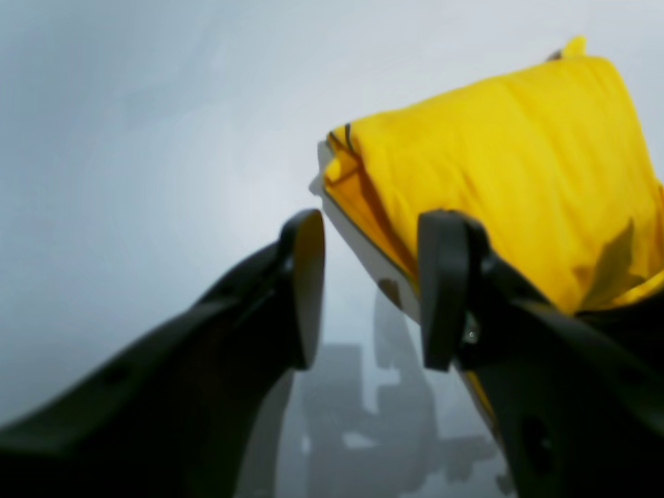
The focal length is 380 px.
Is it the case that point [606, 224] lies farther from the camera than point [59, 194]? Yes.
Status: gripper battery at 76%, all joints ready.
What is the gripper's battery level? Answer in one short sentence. The gripper's battery is at 76%.
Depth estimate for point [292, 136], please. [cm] Roughly 20.1 cm from the viewpoint.
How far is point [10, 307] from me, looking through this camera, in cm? 15.6 cm or so.
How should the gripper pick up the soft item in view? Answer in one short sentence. Pinch a raised fold gently and lift it slowly so it doesn't slip out.
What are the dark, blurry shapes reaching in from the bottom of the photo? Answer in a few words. The gripper's fingers
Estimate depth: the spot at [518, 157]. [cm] Estimated at 19.3 cm.
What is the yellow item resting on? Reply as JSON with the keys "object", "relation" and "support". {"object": "yellow item", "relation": "on", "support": "pale grey surface"}
